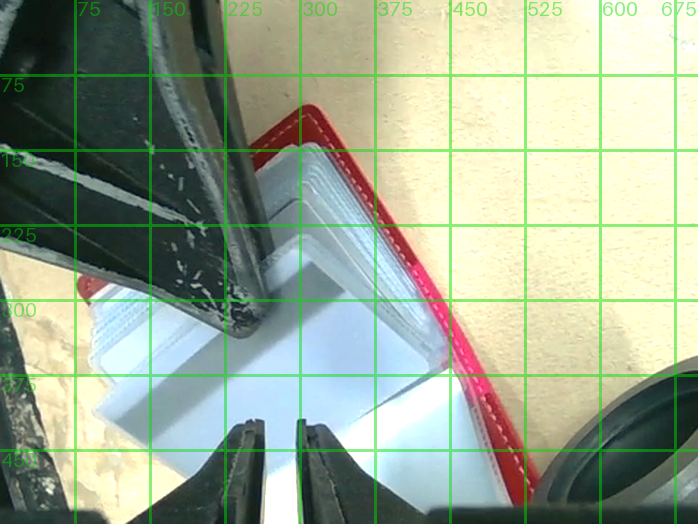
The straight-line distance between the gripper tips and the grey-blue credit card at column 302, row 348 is 4 centimeters.
